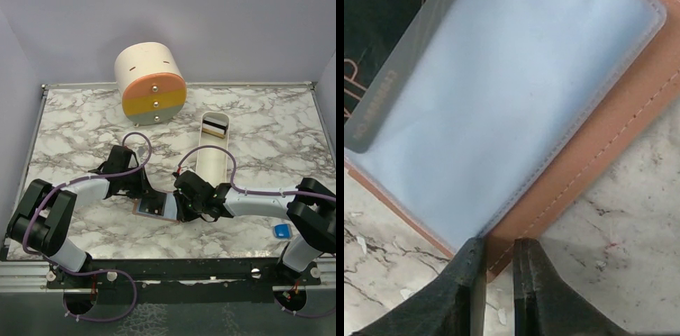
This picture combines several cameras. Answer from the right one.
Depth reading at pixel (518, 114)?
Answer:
approx. 13.3 centimeters
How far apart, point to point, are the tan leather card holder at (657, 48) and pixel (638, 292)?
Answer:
approx. 7.1 centimeters
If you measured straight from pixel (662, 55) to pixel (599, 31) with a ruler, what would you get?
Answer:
approx. 1.8 centimeters
